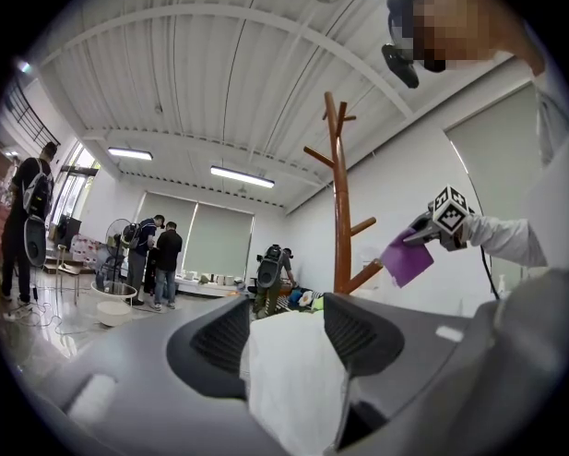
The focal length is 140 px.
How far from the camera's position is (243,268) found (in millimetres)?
3752

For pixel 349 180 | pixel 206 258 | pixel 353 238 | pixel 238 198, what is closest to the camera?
pixel 353 238

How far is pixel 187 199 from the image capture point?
136.01 inches

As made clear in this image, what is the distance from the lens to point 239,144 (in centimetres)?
206.2

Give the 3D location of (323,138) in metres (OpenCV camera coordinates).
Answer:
(0.575, -1.338, 1.831)

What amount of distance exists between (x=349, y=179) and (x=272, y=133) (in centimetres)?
147.9

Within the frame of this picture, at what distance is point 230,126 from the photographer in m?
1.704

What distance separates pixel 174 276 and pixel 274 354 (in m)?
2.906

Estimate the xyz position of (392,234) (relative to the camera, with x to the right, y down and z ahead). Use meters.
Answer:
(1.243, 0.069, 1.358)

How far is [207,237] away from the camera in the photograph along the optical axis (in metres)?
3.541

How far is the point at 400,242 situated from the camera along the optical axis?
336mm

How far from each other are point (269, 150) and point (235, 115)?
0.771 m

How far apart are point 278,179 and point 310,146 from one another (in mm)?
1146

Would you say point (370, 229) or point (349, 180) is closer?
point (370, 229)

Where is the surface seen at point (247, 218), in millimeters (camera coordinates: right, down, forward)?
(-1103, -291, 4077)

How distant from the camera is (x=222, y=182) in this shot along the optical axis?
3238 mm

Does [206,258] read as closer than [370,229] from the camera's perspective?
No

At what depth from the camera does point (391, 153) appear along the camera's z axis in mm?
1461

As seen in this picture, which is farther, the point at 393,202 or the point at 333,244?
the point at 333,244

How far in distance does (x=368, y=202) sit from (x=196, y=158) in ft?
10.515

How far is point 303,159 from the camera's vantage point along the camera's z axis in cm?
230.2

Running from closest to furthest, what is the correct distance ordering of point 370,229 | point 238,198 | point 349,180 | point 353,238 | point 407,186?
point 407,186
point 370,229
point 353,238
point 349,180
point 238,198

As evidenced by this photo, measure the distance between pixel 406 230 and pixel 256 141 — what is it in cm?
230.5
